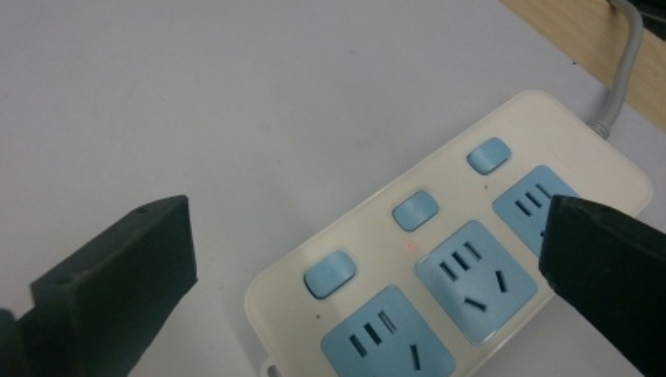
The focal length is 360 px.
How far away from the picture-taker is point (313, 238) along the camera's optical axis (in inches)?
5.36

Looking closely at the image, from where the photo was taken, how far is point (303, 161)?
183 mm

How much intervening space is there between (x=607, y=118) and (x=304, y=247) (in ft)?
0.543

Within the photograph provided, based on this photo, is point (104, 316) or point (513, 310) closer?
point (104, 316)

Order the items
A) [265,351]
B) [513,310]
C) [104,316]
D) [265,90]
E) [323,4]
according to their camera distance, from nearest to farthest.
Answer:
[104,316] < [513,310] < [265,351] < [265,90] < [323,4]

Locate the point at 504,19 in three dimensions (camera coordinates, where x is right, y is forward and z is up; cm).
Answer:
(11.1, 22.8, 10.9)

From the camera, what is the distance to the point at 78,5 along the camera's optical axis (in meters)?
0.226

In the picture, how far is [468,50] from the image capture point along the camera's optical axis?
0.217 meters

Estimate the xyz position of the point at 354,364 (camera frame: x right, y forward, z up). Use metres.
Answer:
(0.007, 0.119, -0.058)

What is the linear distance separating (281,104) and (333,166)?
0.047 m

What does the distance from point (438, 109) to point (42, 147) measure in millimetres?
209

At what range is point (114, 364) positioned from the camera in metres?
0.064

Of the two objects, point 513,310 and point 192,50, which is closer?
point 513,310

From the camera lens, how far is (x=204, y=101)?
0.197 metres

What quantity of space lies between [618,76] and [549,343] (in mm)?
154

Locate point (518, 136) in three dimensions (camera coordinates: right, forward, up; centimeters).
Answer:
(8.1, 15.6, 2.3)

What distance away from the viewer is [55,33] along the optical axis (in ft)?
0.707

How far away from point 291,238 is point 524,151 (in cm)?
10.9

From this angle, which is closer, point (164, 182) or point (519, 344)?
point (519, 344)

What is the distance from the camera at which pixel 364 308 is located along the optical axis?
12.6 cm

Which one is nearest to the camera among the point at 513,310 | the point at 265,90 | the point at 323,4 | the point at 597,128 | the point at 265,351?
the point at 513,310

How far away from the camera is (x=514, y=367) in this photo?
0.145 m

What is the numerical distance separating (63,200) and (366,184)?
0.146 metres
